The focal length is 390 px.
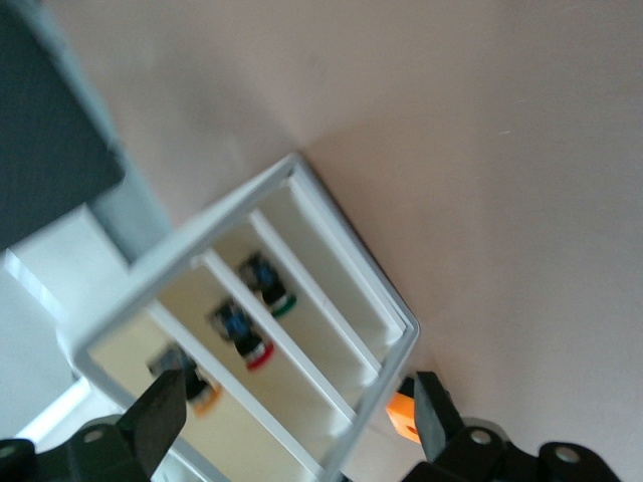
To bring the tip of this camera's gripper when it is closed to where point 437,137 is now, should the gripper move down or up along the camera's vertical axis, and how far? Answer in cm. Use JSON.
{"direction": "up", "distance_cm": 15.3}

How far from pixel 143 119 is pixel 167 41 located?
188 mm

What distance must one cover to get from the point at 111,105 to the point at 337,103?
46.9 centimetres

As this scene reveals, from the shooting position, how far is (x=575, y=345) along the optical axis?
38.0cm

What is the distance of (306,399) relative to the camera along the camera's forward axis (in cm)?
43.7

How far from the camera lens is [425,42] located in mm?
285

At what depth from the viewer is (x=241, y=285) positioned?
377 mm

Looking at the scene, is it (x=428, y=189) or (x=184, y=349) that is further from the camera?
(x=428, y=189)

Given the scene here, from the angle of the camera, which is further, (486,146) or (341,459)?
(341,459)

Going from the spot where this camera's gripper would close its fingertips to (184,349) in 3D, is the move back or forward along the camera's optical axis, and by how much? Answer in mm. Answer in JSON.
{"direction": "forward", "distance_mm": 178}

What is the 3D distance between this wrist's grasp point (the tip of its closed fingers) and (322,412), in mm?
305

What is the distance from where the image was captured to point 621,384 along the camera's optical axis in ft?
1.231

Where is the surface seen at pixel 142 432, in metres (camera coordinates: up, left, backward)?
(-0.056, 0.055, -0.116)

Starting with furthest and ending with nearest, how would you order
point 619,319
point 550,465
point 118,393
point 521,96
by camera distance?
point 619,319, point 118,393, point 521,96, point 550,465

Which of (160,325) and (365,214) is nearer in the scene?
(160,325)

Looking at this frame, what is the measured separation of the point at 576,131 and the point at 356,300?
0.313 metres

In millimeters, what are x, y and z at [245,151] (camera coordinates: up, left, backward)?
(121, 102, -501)

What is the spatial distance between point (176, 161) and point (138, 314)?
0.376 m

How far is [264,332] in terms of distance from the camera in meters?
0.425

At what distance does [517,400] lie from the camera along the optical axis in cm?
49.1

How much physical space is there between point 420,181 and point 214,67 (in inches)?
10.40

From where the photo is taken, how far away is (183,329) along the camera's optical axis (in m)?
0.338

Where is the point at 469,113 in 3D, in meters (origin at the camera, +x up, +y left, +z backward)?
(0.101, -0.112, -0.298)

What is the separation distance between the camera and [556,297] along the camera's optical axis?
0.358 meters

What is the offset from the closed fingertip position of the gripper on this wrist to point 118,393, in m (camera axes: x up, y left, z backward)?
(-0.052, 0.149, -0.134)

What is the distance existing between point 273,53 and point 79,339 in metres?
0.302

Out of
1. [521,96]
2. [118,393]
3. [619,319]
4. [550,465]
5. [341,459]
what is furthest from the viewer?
[341,459]
